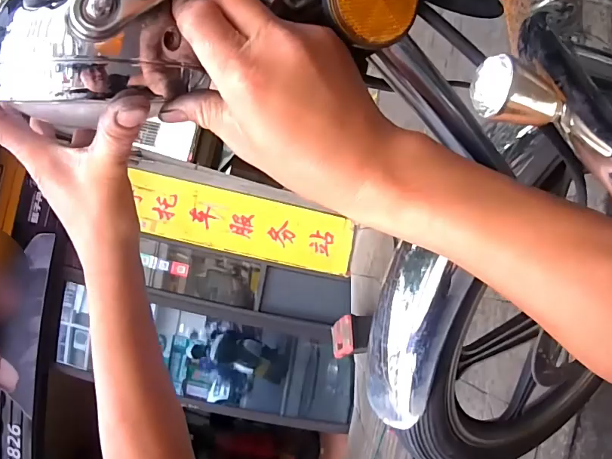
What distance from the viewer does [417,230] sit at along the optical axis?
22.4 cm

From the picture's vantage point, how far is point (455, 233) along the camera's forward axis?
0.709ft

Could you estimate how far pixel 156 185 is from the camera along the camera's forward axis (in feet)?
8.914

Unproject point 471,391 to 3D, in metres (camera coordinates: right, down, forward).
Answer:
(0.519, 0.519, 1.352)

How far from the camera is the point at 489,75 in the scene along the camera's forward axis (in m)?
0.154

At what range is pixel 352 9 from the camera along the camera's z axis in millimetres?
223

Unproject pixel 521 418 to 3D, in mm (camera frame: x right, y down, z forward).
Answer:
(348, 314, 660)

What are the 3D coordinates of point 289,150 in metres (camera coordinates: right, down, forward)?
(-0.008, -0.038, 0.224)

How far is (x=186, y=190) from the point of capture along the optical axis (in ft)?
9.161

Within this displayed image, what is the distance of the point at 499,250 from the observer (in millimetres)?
208

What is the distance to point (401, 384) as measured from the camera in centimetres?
48.7

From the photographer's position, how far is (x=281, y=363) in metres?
4.337
